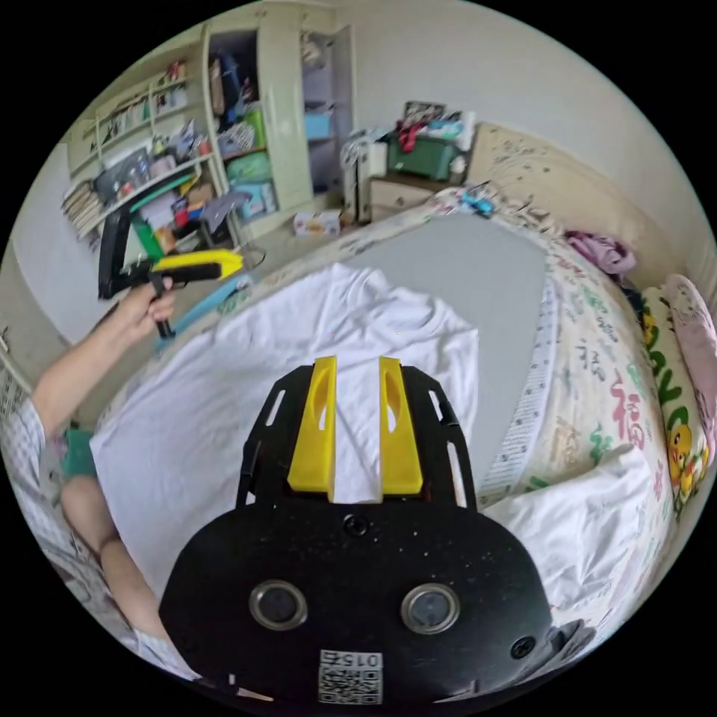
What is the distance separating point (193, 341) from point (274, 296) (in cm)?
23.1

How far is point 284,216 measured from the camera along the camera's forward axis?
215.0 centimetres

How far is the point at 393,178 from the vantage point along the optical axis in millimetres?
1440

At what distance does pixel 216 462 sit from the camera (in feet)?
0.883

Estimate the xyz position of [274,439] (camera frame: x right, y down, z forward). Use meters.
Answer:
(-0.031, 0.029, 0.072)

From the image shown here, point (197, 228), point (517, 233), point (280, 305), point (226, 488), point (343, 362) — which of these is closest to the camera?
point (226, 488)

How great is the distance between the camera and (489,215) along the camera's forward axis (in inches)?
39.94

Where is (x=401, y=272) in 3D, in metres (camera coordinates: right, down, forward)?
(0.121, -0.251, 0.548)

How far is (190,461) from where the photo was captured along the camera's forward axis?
0.869 feet

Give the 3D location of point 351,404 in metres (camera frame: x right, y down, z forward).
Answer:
(-0.011, 0.067, 0.331)

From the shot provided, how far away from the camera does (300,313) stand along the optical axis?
452 mm

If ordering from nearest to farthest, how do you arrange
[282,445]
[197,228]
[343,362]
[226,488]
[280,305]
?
1. [282,445]
2. [226,488]
3. [343,362]
4. [280,305]
5. [197,228]

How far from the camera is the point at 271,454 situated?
0.218 ft

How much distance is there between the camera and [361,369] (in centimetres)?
36.6

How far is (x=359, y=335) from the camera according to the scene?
1.343ft

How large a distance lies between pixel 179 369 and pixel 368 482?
17.76 inches

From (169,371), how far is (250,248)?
2.140 meters

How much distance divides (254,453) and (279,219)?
9.445 feet

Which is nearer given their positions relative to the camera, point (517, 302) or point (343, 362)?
point (343, 362)

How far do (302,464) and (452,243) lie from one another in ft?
2.855

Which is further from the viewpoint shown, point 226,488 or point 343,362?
point 343,362

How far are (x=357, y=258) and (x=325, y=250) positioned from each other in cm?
17.2

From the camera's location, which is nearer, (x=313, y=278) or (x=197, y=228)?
(x=313, y=278)
